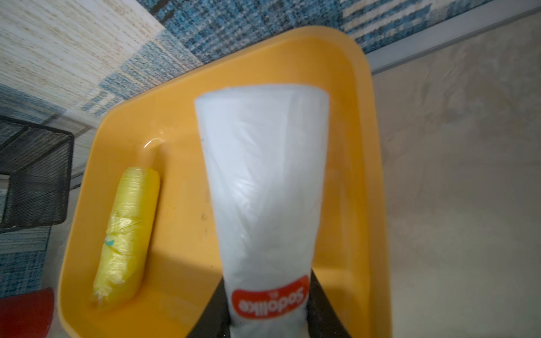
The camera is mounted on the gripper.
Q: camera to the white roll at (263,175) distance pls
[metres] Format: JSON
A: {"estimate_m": 0.068}
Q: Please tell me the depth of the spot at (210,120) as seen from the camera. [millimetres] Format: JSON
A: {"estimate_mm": 70}
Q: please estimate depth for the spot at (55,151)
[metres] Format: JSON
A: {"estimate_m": 0.307}
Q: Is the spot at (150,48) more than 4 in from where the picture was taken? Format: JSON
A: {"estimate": true}
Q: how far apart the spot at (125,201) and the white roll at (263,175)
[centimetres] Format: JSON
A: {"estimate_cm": 26.0}
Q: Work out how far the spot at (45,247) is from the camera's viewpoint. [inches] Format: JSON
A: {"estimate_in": 19.2}
